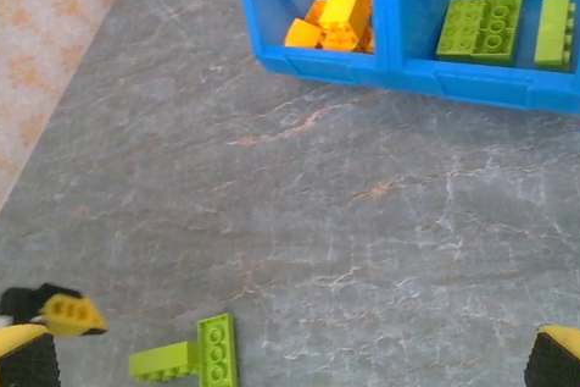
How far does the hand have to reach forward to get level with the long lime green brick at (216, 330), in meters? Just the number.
0.25
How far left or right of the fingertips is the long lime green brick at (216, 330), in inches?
3 left
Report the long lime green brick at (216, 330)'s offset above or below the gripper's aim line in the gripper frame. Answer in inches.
10 down
